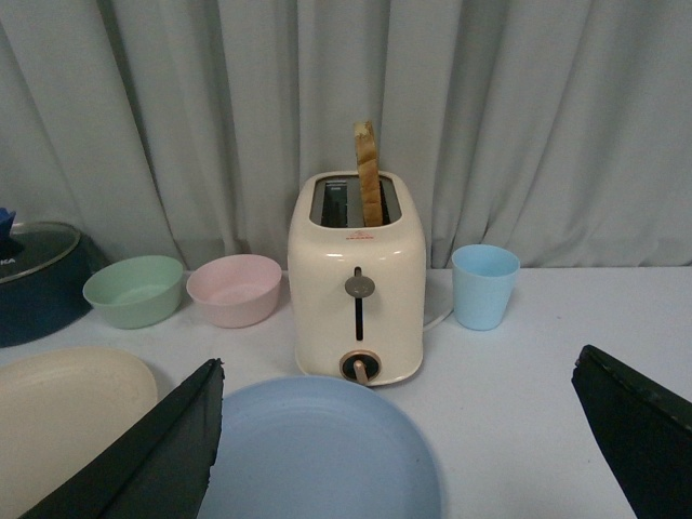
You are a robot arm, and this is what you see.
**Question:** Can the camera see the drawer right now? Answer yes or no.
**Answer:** No

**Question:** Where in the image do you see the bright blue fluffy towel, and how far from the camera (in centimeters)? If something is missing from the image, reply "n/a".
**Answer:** n/a

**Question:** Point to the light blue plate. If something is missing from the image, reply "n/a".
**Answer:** (319, 448)

